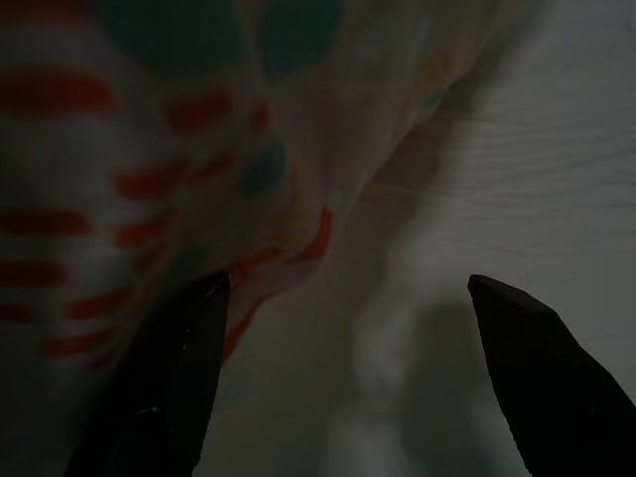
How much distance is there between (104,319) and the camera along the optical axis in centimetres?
6.8

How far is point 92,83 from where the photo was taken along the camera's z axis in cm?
4.3

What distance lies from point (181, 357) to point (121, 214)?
29 mm

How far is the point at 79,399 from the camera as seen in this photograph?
0.229ft

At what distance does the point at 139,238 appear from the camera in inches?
2.63

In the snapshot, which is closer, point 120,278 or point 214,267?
point 120,278

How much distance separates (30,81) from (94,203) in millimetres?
22

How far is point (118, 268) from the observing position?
6.7cm

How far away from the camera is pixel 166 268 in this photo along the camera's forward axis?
0.077 meters

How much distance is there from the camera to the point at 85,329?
67 mm

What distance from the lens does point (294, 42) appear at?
74mm

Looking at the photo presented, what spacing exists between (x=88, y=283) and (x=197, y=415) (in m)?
0.036

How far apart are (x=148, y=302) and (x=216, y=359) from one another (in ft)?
0.083

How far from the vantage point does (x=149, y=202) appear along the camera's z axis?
6.4 centimetres

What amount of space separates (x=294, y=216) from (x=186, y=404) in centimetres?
4.8

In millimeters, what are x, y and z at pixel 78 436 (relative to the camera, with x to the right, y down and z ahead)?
(-43, 36, 72)

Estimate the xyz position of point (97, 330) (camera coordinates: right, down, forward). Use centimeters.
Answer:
(-3.7, 1.6, 6.8)

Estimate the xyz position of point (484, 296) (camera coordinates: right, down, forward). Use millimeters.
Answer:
(42, 16, 102)
